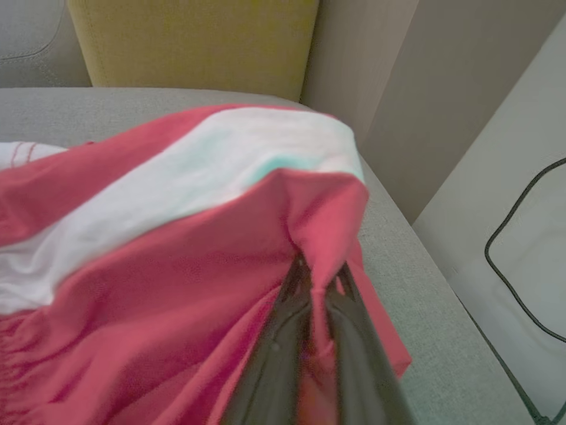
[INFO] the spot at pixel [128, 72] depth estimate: 16 inches
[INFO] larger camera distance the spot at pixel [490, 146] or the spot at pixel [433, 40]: The spot at pixel [490, 146]
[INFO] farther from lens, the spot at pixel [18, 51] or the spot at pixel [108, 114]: The spot at pixel [18, 51]
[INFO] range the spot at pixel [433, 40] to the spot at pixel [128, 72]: 14 inches
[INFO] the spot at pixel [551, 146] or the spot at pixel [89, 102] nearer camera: The spot at pixel [89, 102]
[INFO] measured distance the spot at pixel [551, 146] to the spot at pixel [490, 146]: 3 inches
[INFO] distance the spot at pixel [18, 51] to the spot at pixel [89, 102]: 9 inches
